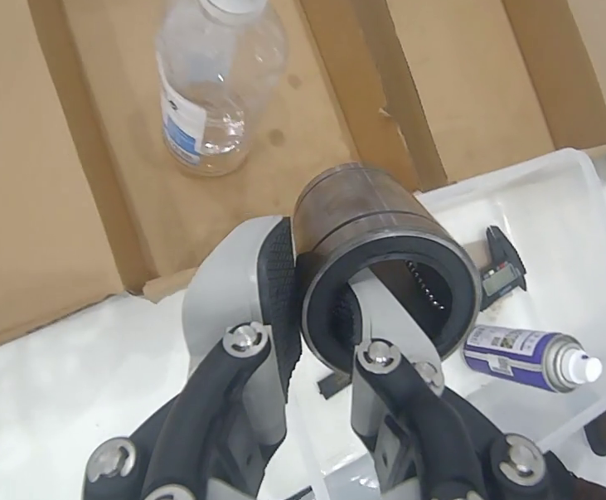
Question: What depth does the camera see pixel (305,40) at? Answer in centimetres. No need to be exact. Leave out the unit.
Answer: 36

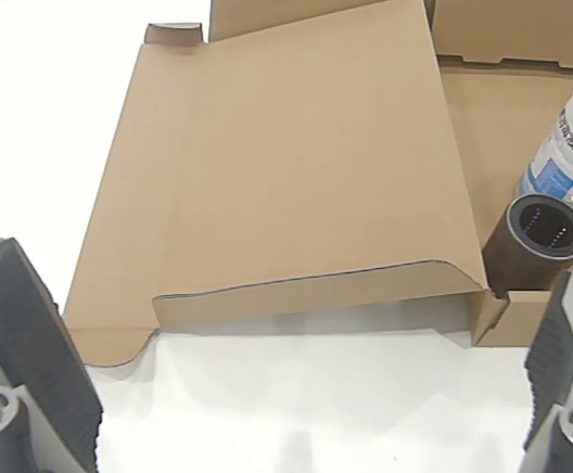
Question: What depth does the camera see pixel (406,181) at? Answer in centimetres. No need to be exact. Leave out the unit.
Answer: 35

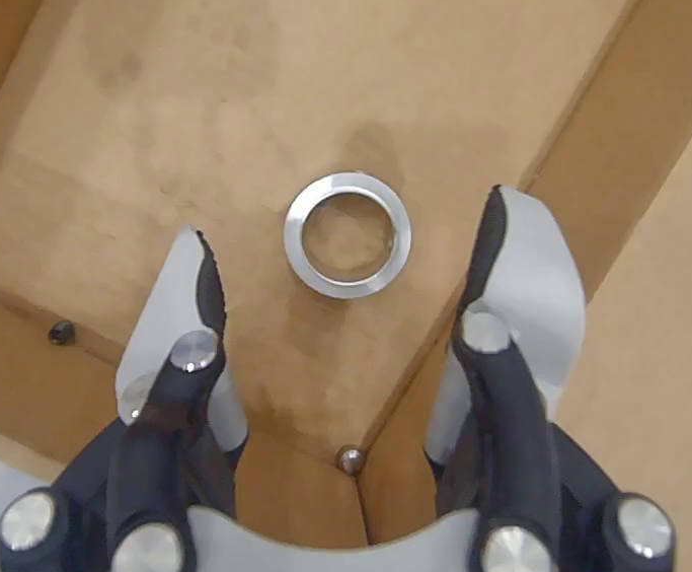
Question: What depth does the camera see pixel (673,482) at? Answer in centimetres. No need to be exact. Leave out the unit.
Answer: 22

